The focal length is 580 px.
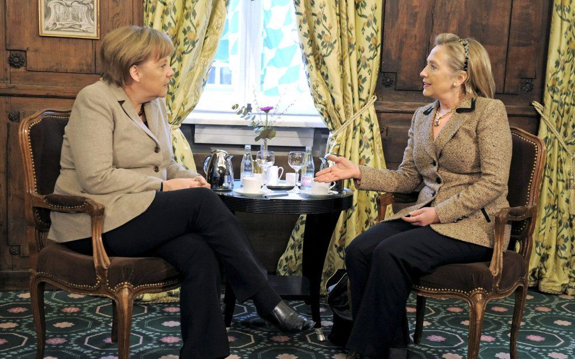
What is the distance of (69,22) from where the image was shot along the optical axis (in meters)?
3.22

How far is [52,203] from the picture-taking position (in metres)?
2.23

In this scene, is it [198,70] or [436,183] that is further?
[198,70]

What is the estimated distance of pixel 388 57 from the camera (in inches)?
138

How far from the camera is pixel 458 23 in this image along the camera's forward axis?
11.5 ft

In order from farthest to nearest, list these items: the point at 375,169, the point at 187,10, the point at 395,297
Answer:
1. the point at 187,10
2. the point at 375,169
3. the point at 395,297

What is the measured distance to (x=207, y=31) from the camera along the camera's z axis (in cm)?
334

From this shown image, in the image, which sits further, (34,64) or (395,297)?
(34,64)

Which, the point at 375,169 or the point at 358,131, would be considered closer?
the point at 375,169

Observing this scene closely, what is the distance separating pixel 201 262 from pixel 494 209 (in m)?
1.22

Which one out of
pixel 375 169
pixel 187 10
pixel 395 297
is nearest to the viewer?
pixel 395 297

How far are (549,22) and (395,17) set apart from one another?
100 cm

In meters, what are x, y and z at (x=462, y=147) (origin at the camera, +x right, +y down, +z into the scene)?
(0.74, -0.13, 2.45)

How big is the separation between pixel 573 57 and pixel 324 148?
163 centimetres

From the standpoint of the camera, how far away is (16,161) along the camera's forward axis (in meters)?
3.29

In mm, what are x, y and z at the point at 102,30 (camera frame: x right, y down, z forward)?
(-1042, -840, 3258)

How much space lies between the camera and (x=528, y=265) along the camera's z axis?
8.22ft

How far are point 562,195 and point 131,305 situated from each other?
109 inches

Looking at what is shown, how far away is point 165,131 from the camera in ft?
8.49

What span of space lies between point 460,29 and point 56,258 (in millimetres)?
2636

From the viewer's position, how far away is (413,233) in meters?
2.38

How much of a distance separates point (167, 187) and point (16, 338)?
3.47 feet

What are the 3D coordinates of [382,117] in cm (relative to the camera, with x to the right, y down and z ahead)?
(58, -38, 357)
